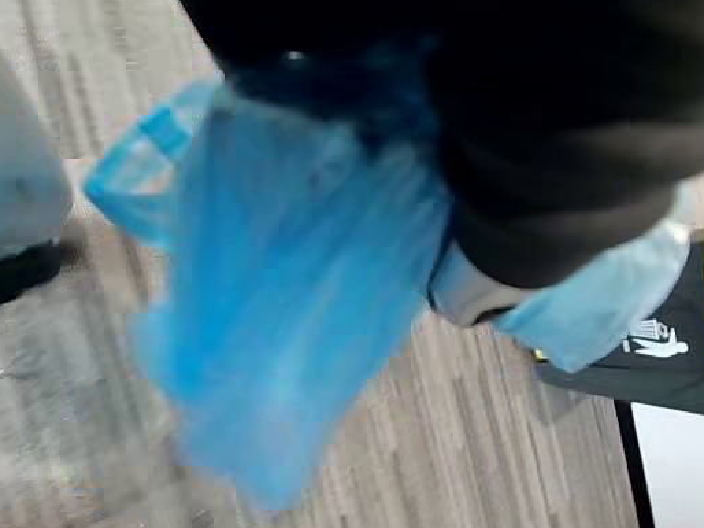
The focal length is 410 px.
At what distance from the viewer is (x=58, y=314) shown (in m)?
0.520

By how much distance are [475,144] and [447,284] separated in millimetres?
44

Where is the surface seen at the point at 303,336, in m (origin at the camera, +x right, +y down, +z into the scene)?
(-0.013, 0.019, 0.113)

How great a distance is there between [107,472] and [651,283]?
624 mm

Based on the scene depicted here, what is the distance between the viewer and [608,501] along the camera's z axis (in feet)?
3.725

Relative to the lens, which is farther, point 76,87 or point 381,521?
point 381,521

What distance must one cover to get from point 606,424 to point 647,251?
1341 millimetres

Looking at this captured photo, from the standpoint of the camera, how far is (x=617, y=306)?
3.82 inches

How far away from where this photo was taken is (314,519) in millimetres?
662

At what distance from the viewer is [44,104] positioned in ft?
1.748

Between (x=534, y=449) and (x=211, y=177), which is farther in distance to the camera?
(x=534, y=449)

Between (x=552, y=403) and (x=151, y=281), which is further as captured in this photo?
(x=552, y=403)

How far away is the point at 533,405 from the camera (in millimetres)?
990

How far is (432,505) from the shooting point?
31.26 inches

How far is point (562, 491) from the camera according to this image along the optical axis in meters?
1.020

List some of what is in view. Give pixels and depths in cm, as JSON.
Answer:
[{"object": "bag", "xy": [273, 312], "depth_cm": 11.1}]

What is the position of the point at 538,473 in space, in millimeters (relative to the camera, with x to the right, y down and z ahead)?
(459, 513, 976)

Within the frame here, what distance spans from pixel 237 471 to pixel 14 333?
48.0 centimetres
